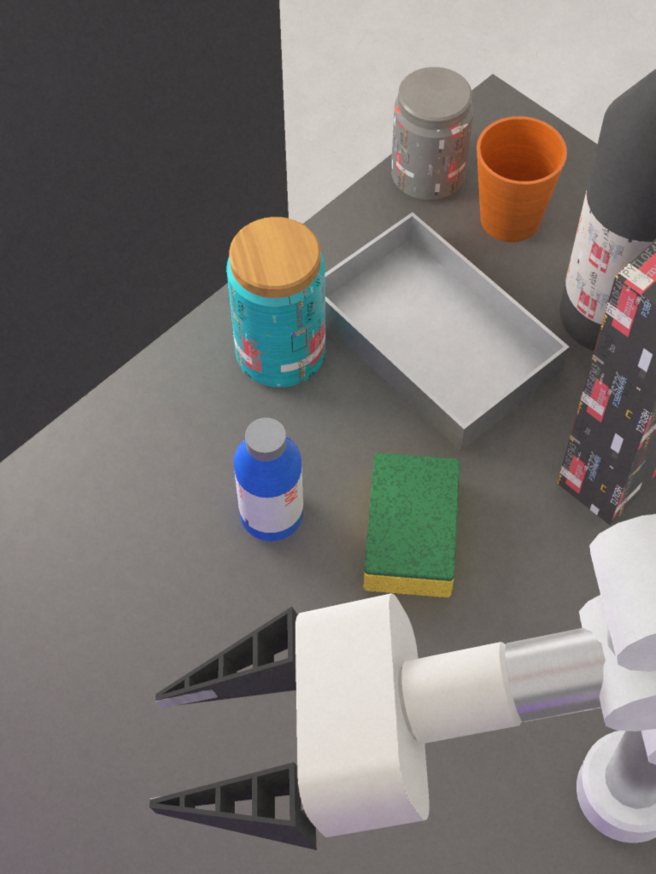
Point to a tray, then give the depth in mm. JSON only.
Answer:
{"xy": [440, 330], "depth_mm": 1234}

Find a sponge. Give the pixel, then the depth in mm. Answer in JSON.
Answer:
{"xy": [412, 525], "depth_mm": 1098}

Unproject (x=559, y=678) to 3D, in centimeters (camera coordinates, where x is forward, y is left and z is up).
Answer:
(74.4, -12.2, -12.7)

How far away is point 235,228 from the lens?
73.05 inches

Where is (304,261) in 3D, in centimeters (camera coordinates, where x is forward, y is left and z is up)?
(109.9, 1.8, 13.6)

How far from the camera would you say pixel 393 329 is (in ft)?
4.052

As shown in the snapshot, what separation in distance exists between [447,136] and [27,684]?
58.2cm

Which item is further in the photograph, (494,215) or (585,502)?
(494,215)

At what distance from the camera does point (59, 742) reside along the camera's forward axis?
41.28 inches

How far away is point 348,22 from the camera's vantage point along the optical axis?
2.424 meters

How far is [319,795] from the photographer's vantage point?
29.27 inches

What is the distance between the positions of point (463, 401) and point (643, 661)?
1.681 ft

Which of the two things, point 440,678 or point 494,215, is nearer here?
point 440,678

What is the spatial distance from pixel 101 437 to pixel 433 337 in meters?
0.298

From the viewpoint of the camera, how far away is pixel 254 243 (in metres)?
1.108

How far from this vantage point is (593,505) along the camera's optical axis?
113.8cm

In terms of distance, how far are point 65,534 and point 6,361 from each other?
22.56 inches

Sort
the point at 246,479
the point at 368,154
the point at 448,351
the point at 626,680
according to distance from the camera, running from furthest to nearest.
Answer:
the point at 368,154, the point at 448,351, the point at 246,479, the point at 626,680

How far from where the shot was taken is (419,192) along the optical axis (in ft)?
4.261
